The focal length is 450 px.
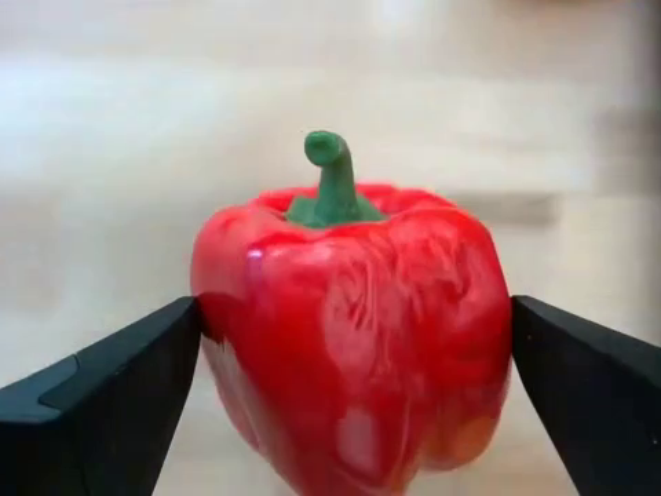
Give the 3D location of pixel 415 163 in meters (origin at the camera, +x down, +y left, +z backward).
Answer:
(-0.031, -0.031, -0.166)

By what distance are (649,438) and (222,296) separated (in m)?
0.079

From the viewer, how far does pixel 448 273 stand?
0.092m

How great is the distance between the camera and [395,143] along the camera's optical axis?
166 millimetres

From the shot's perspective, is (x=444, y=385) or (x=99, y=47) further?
(x=99, y=47)

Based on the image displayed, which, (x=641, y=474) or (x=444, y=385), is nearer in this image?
(x=641, y=474)

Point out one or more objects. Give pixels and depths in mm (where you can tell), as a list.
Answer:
- green stem (328, 179)
- bright red pepper (353, 365): 83 mm

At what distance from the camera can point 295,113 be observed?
164 mm

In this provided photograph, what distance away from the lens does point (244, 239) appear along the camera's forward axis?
94mm

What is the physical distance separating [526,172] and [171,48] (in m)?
0.139

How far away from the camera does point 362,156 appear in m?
0.165

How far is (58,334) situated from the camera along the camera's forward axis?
0.156 m

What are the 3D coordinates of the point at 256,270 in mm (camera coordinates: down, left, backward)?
(4, 14, -88)

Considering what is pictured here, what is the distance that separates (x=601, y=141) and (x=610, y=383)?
12.7 centimetres

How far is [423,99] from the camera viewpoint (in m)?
0.167

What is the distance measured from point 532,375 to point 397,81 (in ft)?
0.376

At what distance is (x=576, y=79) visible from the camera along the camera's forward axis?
0.170 meters

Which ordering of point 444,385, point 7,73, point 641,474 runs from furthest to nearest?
point 7,73
point 444,385
point 641,474
